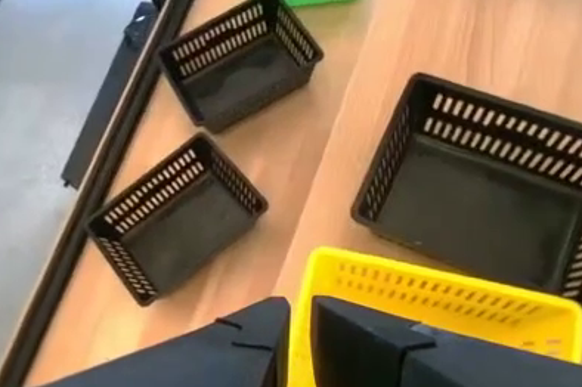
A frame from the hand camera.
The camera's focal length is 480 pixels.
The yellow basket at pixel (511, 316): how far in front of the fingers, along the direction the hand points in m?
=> Something like 0.160 metres.
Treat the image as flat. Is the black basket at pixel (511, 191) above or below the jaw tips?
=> In the image, the black basket at pixel (511, 191) is above the jaw tips.
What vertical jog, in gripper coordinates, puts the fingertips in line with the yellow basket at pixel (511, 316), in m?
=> It's 0.086 metres down in the gripper's frame.
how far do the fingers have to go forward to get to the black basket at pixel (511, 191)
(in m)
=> 0.237 metres from the fingertips.
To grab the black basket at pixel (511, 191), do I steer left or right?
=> Right, I think.
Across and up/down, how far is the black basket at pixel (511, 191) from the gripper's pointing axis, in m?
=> Shift 0.173 metres right and 0.027 metres down.
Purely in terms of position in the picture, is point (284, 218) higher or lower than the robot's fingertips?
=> Point (284, 218) is higher in the picture.
